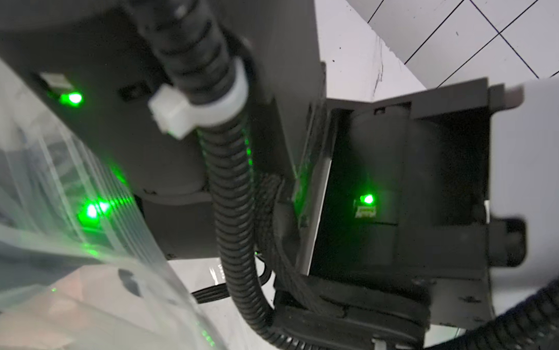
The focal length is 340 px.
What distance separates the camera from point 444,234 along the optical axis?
0.253 feet

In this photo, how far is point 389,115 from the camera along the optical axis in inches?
4.02

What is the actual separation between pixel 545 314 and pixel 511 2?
1.684 feet

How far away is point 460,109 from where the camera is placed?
0.093m

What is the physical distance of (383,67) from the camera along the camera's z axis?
0.501 metres

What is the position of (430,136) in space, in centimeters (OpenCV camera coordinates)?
(3.9, -0.9, 9.3)

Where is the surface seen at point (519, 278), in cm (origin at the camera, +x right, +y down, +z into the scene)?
(5.2, 2.1, 7.3)

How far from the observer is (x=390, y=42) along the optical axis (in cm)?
58.5

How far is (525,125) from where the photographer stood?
83 millimetres

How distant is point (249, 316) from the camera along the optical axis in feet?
0.328

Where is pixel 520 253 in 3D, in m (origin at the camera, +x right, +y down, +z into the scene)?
(0.052, 0.016, 0.073)

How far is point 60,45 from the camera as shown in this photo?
0.192 ft

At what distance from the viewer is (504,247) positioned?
0.241 ft
